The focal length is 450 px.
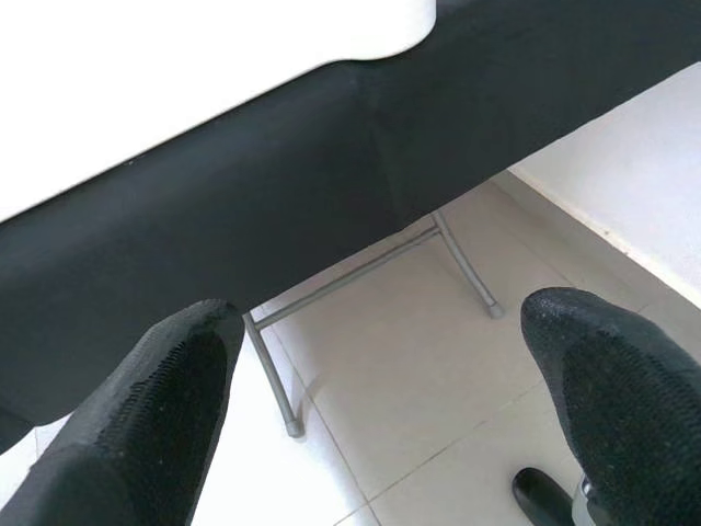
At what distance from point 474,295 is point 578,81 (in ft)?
2.219

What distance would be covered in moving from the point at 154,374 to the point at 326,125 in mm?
239

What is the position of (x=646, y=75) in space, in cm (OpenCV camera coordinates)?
(23.6, -15.3, 35.9)

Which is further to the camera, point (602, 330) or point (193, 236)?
point (193, 236)

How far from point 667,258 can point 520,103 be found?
24.70 inches

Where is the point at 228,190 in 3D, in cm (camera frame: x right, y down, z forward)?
(-8.1, -4.7, 28.7)

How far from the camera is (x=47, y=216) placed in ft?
0.857

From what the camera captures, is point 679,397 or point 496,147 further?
point 496,147

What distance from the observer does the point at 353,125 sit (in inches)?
11.43

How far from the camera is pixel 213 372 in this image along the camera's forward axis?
3.31 inches

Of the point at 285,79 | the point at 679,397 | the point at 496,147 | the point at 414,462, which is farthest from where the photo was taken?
the point at 414,462

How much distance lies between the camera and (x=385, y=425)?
2.867ft

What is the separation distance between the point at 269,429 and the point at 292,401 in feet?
0.232

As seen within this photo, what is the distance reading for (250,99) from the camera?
0.851 feet

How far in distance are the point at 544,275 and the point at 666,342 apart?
0.961 m

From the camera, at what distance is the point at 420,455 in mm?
833

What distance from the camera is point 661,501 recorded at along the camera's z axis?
6.1 cm

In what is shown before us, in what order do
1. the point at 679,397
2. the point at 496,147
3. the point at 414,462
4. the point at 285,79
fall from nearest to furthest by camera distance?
the point at 679,397 → the point at 285,79 → the point at 496,147 → the point at 414,462

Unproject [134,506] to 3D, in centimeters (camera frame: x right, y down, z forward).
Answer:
(-3.0, 3.3, 6.0)

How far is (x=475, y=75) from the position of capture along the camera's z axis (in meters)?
0.301

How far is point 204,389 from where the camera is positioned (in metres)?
0.080

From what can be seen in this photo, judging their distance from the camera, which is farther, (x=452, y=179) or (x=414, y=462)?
(x=414, y=462)
